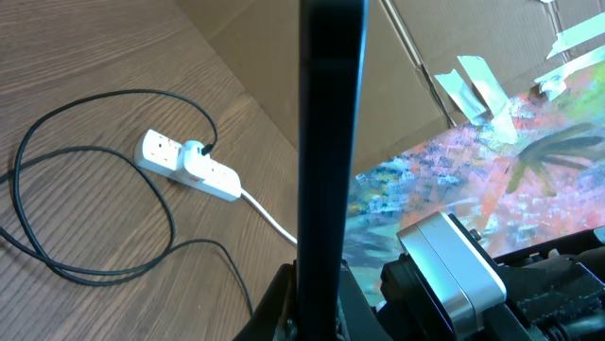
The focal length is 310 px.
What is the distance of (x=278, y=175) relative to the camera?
826 millimetres

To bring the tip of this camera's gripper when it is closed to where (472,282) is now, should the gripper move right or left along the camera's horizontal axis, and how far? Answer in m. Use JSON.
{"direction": "right", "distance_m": 0.064}

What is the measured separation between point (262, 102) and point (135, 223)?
0.592 m

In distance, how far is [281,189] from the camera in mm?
800

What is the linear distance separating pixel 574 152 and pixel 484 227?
1.230 feet

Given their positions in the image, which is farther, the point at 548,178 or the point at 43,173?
the point at 548,178

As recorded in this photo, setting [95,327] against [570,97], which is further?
[570,97]

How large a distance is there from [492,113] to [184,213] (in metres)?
0.887

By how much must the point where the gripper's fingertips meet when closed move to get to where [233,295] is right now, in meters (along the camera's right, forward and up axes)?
(-0.114, 0.412, -0.171)

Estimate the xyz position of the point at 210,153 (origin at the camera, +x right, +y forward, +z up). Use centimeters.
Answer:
(-19.0, 62.6, 3.5)

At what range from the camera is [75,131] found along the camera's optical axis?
0.408m

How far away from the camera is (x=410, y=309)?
164mm

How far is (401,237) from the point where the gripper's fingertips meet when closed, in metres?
0.060

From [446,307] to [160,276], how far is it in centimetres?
40.0

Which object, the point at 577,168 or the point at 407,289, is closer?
the point at 407,289

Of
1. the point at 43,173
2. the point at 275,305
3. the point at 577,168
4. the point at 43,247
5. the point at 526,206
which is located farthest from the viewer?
the point at 526,206

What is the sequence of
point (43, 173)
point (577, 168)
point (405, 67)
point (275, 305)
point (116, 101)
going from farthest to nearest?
point (577, 168), point (405, 67), point (116, 101), point (43, 173), point (275, 305)

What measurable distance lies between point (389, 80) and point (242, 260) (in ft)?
2.056

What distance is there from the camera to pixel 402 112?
0.912m

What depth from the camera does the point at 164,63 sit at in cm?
63.6

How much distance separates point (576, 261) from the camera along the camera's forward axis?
16.5cm

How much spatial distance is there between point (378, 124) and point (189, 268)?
0.687m

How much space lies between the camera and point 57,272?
0.319m

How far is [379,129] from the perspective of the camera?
94.5 cm

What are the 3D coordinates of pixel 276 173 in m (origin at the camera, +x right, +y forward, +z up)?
(-0.072, 0.821, -0.007)

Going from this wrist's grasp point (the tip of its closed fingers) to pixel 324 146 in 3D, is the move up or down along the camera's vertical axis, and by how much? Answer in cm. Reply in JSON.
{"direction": "up", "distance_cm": 3.8}

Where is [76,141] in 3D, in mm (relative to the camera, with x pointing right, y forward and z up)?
(-301, 403, 39)
